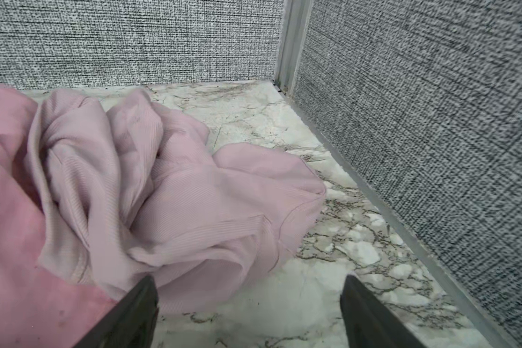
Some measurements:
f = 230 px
What forward distance along the approach axis separates the fingertips from the cloth at pixel column 8, row 317?
Answer: Around 1.1 cm
Need the vertical delta between the gripper's pointing axis and the cloth at pixel column 8, row 317 in end-effector coordinates.
Answer: Down: 3.4 cm
State whether the cloth at pixel column 8, row 317 appears left or right of the gripper.
Answer: Left
